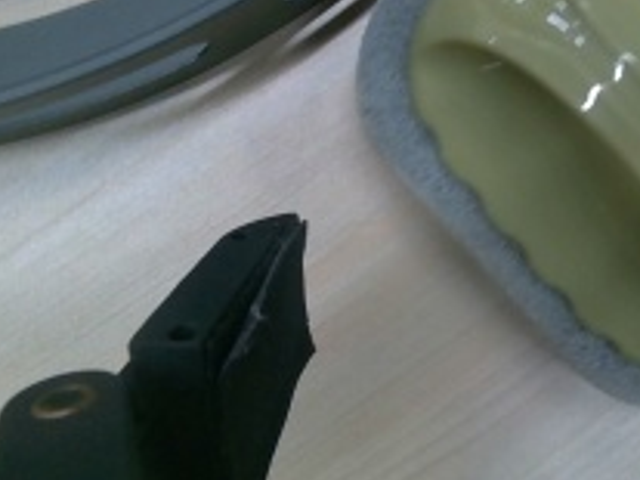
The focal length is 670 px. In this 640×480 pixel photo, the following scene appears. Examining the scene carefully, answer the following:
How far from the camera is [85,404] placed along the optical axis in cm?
7.2

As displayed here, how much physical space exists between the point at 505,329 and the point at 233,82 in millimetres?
99

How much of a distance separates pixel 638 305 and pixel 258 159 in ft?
0.336

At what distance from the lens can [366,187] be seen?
0.181 metres

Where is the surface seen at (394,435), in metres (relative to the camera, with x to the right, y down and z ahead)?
(0.021, 0.054, 0.187)

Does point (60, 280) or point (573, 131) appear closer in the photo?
point (573, 131)

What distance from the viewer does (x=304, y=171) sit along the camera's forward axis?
0.593 ft

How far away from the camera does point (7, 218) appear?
183 millimetres

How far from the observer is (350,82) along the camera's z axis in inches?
7.02

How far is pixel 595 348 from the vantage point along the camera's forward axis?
159mm

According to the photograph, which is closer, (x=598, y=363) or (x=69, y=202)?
(x=598, y=363)

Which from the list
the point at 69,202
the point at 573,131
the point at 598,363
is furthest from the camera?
the point at 69,202

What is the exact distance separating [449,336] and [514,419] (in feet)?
0.102

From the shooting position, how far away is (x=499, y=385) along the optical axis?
18.6 centimetres

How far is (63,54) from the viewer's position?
0.177 meters

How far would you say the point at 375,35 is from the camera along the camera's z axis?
162 millimetres

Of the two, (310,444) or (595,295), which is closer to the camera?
(595,295)

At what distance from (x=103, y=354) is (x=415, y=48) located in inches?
4.38

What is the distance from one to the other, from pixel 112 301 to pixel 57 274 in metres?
0.015

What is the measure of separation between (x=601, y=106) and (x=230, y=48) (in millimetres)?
90

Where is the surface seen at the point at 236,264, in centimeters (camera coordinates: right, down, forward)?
(-1.0, 0.3, 8.8)

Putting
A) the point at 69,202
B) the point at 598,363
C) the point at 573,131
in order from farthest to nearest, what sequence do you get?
the point at 69,202, the point at 598,363, the point at 573,131

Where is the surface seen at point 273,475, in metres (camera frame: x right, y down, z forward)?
(-0.012, 0.064, 0.189)
